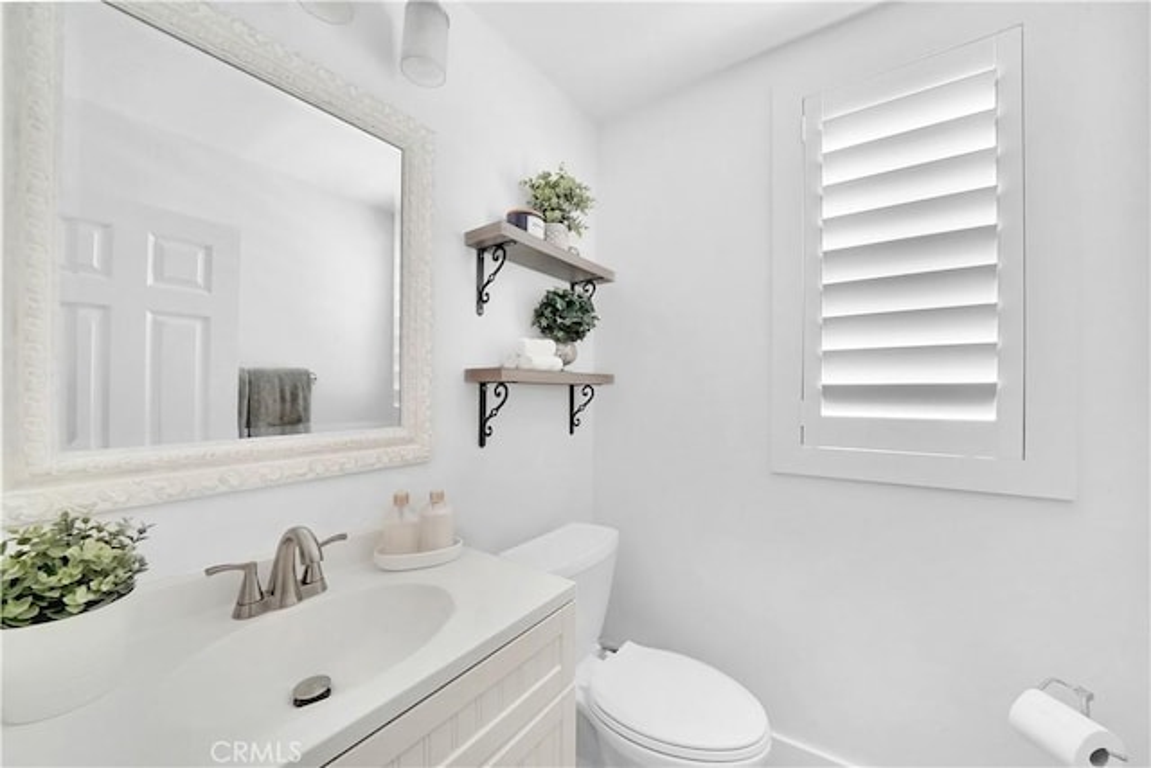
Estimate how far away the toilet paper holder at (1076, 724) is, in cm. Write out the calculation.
Edges: (1025, 736), (1118, 737)
Real size ~ 20.4 cm
Apparent size = sqrt((1118 - 1025)**2 + (737 - 736)**2) = 93 px
Focal length ~ 460 px
Distance from the camera = focal length * real size / apparent size = 460 * 20.4 / 93 = 100.9 cm
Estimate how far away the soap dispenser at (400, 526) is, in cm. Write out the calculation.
Edges: (397, 491), (397, 554)
Real size ~ 13.9 cm
Apparent size = 554 - 491 = 63 px
Distance from the camera = focal length * real size / apparent size = 460 * 13.9 / 63 = 101.5 cm
